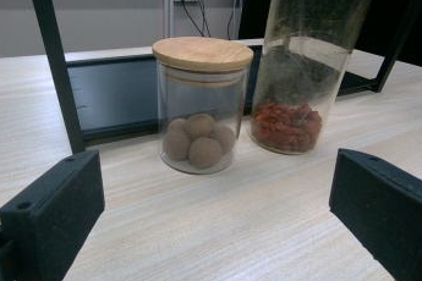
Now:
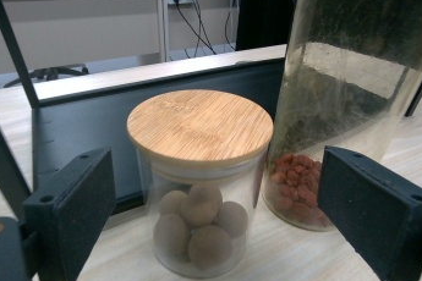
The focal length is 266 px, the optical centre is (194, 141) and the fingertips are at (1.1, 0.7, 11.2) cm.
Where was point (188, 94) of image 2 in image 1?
[195, 38]
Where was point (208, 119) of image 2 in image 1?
[209, 48]
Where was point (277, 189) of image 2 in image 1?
[259, 125]
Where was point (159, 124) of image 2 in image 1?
[175, 48]
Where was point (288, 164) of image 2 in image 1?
[270, 109]
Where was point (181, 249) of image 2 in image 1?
[184, 153]
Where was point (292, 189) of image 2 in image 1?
[271, 124]
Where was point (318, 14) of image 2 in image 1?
out of view
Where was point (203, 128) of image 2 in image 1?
[205, 51]
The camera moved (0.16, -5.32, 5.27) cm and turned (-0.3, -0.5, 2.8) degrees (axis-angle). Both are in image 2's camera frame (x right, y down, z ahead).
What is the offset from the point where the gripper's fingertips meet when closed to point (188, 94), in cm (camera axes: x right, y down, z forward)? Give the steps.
Same point in image 1: (195, 38)
Lens distortion: small
Without the rotation = (195, 38) rotated by (0.3, 0.5, -2.8) degrees = (192, 36)
Shift in y = 36 - 94 = -58 px
Pixels from centre = 36 - 141 = -105 px
Depth = (focal length × move down - pixels from centre × move ahead) / shift = (266 × (-5.32) - (-105) × 5.27) / (-58) = (-1415.12 - (-553.35)) / (-58) = -861.77 / (-58) = 14.9 cm
Right of the camera = (x - centre x) × depth / focal length = (188 - 194) × 14.9 / 266 = -0.3 cm
Down from the camera = (y - centre y) × depth / focal length = (94 - 141) × 14.9 / 266 = -2.6 cm
From the fingertips = (right, down, depth) - fingertips = (-0.3, -2.6, 14.9) - (1.1, 0.7, 11.2) = (-1.4, -3.3, 3.7) cm
Between the fingers? no
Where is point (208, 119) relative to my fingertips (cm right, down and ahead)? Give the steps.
Same point in image 1: (209, 48)
Lens distortion: small
Without the rotation = (209, 48) rotated by (0.3, 0.5, -2.8) degrees = (207, 46)
Shift in y = 46 - 119 = -73 px
Pixels from centre = 46 - 141 = -95 px
Depth = (focal length × move down - pixels from centre × move ahead) / shift = (266 × (-5.32) - (-95) × 5.27) / (-73) = (-1415.12 - (-500.65)) / (-73) = -914.47 / (-73) = 12.5 cm
Right of the camera = (x - centre x) × depth / focal length = (208 - 194) × 12.5 / 266 = 0.7 cm
Down from the camera = (y - centre y) × depth / focal length = (119 - 141) × 12.5 / 266 = -1.0 cm
From the fingertips = (right, down, depth) - fingertips = (0.7, -1.0, 12.5) - (1.1, 0.7, 11.2) = (-0.4, -1.7, 1.3) cm
Between the fingers? no
